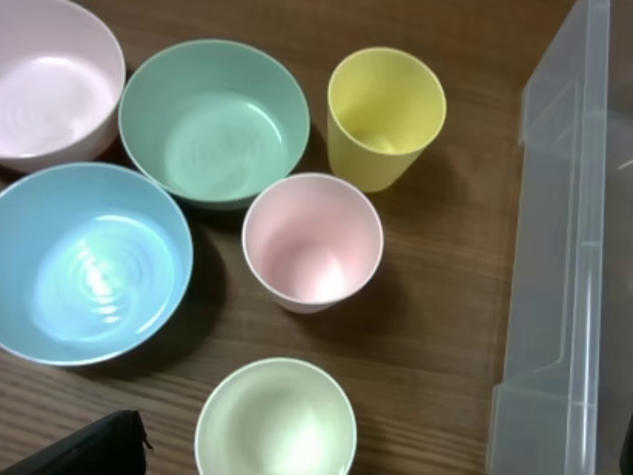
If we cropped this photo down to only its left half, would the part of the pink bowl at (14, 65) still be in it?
Yes
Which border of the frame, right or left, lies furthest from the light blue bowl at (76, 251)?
Right
